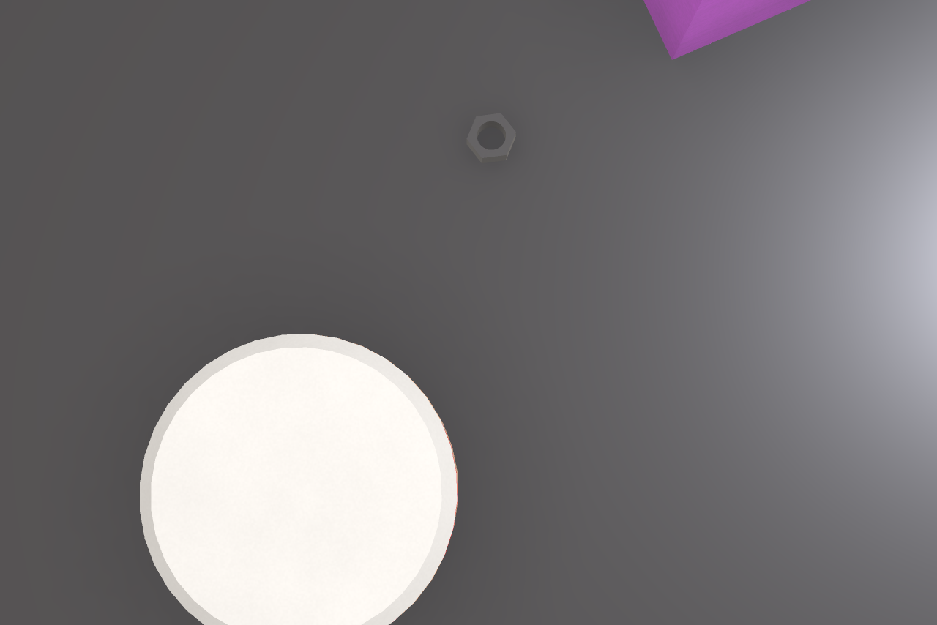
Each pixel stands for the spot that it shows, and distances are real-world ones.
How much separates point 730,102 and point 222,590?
0.205 metres

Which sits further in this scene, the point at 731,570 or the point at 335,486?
the point at 731,570

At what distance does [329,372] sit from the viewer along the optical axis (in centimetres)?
33.5

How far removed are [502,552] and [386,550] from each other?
4.7cm

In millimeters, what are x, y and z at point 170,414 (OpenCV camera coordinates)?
(-80, 27, 335)

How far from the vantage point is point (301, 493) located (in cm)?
33.1

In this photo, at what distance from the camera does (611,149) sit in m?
0.378

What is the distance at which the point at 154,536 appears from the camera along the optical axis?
0.330m

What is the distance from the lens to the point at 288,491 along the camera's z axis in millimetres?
331

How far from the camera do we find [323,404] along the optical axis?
33.4 centimetres

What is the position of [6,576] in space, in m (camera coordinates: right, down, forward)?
(-0.134, 0.076, 0.363)

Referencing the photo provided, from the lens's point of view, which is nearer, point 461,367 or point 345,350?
point 345,350

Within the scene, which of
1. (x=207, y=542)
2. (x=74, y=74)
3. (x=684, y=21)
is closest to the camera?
(x=207, y=542)

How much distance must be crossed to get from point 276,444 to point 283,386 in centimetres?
1.6

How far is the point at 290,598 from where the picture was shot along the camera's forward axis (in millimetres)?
328

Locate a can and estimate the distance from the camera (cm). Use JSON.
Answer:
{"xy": [299, 487], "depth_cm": 33.1}

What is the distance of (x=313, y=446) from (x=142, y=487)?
47mm

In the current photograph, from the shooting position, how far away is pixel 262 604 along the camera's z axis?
328 millimetres
